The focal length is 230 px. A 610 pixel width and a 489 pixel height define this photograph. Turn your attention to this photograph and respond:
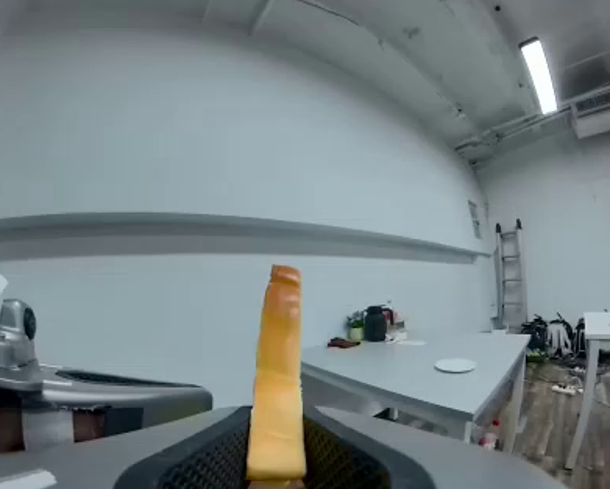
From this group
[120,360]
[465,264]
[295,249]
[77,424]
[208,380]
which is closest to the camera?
[77,424]

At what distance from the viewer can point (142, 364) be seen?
2.681 feet

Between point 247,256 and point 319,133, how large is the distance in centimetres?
97.5

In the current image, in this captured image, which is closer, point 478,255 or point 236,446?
point 236,446

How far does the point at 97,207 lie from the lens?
777mm

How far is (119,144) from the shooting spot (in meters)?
0.879

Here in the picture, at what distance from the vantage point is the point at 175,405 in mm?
99

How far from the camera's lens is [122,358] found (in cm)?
77.7

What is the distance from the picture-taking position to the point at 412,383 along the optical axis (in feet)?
2.137

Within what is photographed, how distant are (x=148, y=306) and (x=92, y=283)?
27.9 centimetres

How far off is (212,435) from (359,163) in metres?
1.851

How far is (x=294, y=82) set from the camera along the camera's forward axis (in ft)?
5.212

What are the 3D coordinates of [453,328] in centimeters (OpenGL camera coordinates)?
(163.3, -85.3, -226.8)

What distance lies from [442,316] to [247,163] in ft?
7.399

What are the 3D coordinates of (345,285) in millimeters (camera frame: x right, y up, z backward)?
(274, -267, -1559)

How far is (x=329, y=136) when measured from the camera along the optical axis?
1.627m

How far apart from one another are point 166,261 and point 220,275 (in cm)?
27.6

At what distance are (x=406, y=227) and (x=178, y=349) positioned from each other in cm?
180.5

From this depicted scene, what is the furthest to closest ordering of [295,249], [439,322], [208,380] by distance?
[439,322] > [295,249] > [208,380]

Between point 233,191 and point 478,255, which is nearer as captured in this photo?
point 233,191

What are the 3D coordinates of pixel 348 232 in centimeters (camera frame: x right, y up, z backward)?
(28.9, 8.5, -157.5)

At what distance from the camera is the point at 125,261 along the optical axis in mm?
891
